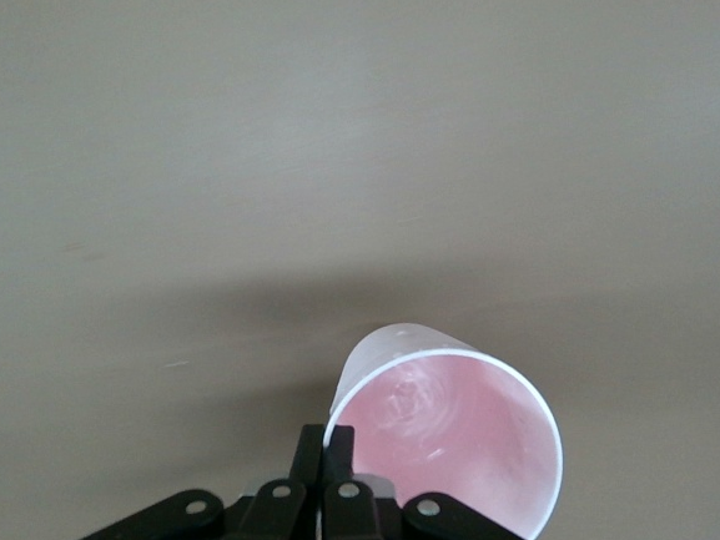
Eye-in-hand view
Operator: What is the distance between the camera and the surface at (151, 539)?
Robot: 97 mm
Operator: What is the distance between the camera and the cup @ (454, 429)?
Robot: 226 mm
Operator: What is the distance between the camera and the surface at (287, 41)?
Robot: 235 mm
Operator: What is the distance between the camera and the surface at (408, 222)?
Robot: 252 mm
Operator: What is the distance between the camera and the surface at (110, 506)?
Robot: 260 mm
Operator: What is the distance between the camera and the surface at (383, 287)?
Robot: 256 mm
